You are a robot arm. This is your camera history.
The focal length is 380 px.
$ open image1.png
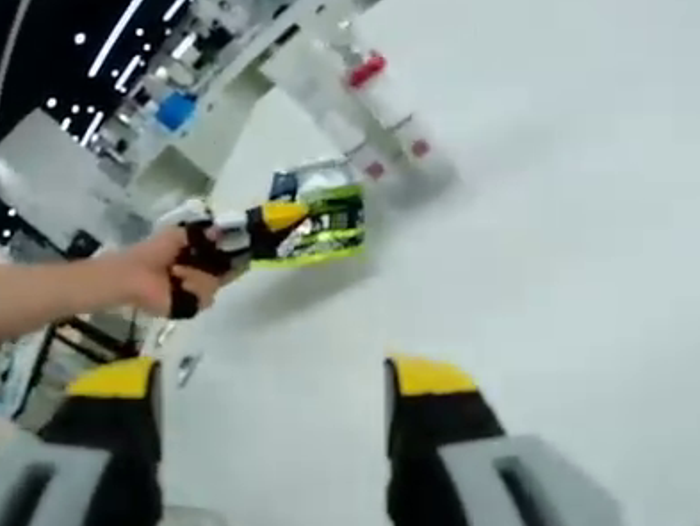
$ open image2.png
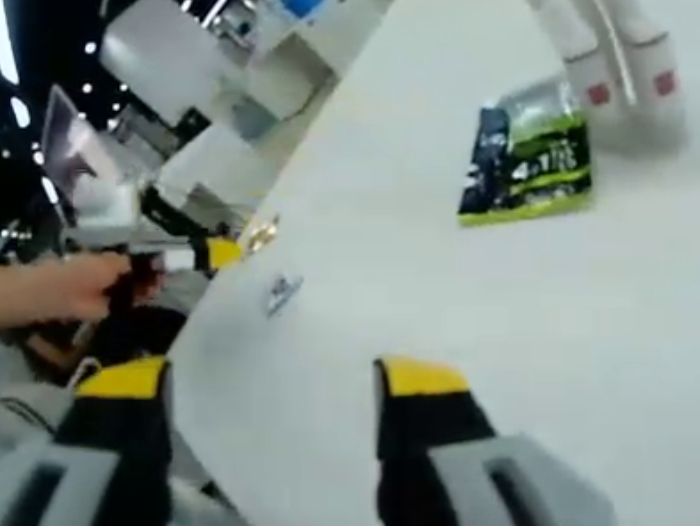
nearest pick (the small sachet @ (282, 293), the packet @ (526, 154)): the packet
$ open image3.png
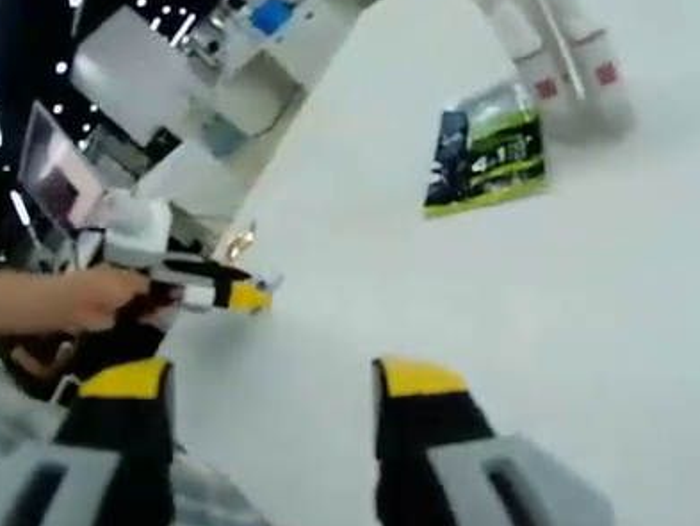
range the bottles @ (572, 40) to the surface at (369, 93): 0.428 meters
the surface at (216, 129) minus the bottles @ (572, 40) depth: 3.846 meters
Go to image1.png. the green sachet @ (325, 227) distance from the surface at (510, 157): 0.190 meters
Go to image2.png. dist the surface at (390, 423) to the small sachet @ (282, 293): 0.332 meters
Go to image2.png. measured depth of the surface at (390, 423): 0.089 meters
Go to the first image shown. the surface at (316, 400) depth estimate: 0.301 meters
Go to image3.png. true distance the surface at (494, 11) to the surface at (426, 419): 0.246 meters
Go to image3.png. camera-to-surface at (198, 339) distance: 0.464 meters
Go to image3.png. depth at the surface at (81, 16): 2.830 meters
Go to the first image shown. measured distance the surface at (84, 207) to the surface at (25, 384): 4.275 meters
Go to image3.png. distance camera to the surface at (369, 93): 0.561 meters
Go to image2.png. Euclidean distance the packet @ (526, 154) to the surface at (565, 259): 0.105 meters
